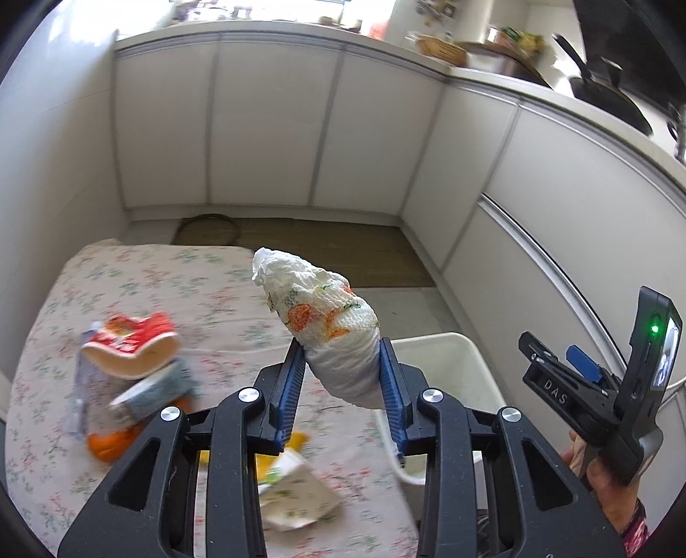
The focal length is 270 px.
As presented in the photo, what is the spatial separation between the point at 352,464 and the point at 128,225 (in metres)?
1.176

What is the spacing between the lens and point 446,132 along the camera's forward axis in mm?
789

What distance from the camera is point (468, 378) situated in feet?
1.383

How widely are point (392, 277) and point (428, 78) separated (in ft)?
2.507

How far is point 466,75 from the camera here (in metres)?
0.612

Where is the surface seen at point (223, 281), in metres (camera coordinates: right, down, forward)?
(-0.200, 0.004, 0.413)

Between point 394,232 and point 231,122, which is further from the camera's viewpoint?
point 394,232

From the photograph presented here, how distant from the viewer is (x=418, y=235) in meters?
1.013

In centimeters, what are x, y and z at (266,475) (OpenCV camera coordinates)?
(-7.3, 18.6, 19.5)

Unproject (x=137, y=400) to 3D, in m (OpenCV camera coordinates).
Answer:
(-0.222, 0.130, 0.199)

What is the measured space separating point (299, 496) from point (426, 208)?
0.961m

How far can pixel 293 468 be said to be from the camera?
7.78 inches

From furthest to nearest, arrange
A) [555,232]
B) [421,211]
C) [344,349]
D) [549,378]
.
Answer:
[421,211]
[555,232]
[549,378]
[344,349]

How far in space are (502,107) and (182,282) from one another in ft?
2.880

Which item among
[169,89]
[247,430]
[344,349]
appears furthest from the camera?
[169,89]

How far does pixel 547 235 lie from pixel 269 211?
37.46 inches

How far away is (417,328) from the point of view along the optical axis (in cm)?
79.3

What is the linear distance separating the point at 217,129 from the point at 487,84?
2.877ft

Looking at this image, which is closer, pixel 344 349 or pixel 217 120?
pixel 344 349

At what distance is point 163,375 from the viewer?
0.753 feet

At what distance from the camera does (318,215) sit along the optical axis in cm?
107.8

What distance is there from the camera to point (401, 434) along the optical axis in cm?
6.2

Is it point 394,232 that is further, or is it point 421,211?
point 394,232
